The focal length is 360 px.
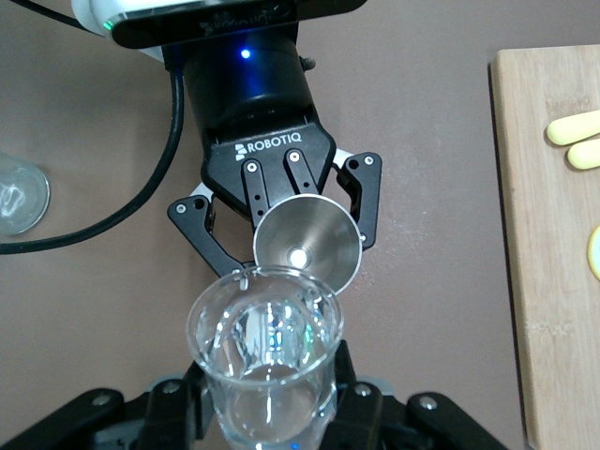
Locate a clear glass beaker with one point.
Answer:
(265, 348)

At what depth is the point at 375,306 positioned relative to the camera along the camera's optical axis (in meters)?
0.302

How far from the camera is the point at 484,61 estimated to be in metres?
0.329

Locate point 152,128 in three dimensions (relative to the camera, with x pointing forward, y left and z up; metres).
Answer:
(0.339, 0.140, 0.092)

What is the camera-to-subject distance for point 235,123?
199 millimetres

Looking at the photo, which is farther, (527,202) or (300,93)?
(527,202)

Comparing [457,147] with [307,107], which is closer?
[307,107]

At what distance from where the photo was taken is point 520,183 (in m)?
0.293

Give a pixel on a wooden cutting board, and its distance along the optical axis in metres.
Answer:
(545, 309), 0.277 metres

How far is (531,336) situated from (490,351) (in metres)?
0.032

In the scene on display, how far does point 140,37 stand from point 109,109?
0.233 m

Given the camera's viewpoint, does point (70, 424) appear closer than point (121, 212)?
Yes

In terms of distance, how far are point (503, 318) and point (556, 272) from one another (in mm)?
53

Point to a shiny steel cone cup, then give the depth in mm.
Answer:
(305, 245), 189 mm

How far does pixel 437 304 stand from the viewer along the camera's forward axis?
299mm

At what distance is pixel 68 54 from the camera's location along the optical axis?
1.169 ft

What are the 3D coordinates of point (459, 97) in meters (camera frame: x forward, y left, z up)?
(0.325, -0.142, 0.117)

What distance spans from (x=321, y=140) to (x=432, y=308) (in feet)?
0.582

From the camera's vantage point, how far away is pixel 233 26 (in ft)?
0.523

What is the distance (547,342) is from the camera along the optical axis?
0.273 metres
